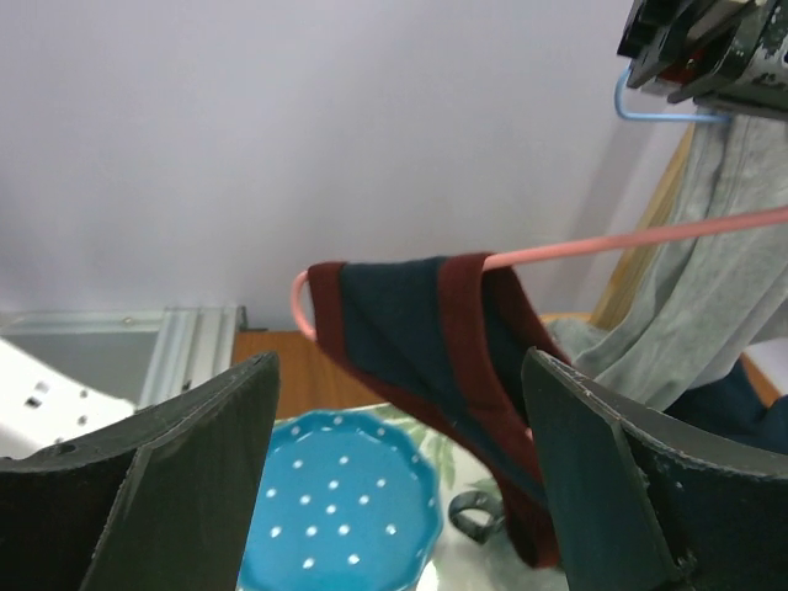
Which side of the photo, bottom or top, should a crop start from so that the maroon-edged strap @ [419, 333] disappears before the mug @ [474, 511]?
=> top
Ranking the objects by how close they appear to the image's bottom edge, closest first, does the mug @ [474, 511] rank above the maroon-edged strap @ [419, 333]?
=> yes
